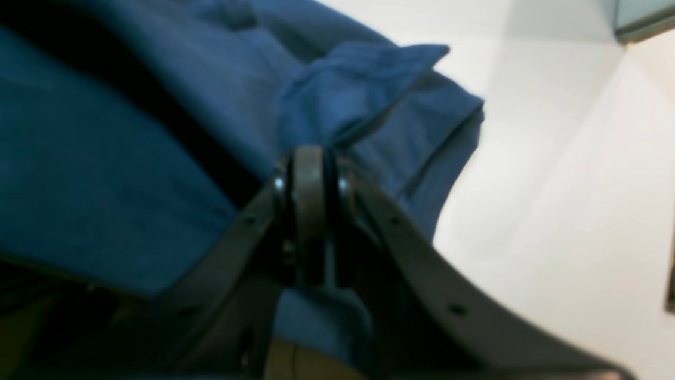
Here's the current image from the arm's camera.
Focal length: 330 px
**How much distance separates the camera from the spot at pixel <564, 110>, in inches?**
The camera is 12.3in from the spot at pixel <564, 110>.

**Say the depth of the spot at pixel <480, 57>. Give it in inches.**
Its depth is about 11.1in.

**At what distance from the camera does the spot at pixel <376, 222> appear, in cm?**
It's 8.2cm away.

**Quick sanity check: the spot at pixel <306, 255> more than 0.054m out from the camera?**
yep

